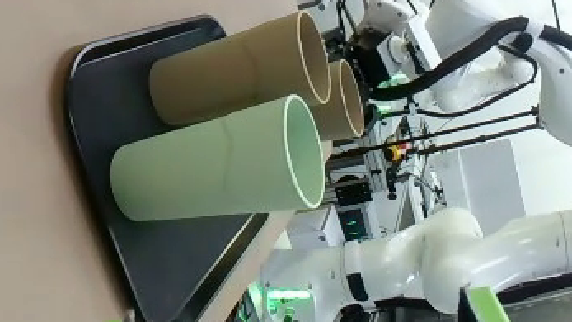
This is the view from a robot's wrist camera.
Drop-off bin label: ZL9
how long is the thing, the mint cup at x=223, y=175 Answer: 16.6 cm
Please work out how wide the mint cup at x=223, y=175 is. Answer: 7.2 cm
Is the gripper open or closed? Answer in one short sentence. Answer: It can't be clearly seen whether the gripper is open or closed.
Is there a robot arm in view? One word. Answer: Yes
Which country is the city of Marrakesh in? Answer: Morocco
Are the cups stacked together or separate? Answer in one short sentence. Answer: The cups are standing separately.
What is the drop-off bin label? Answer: ZL9
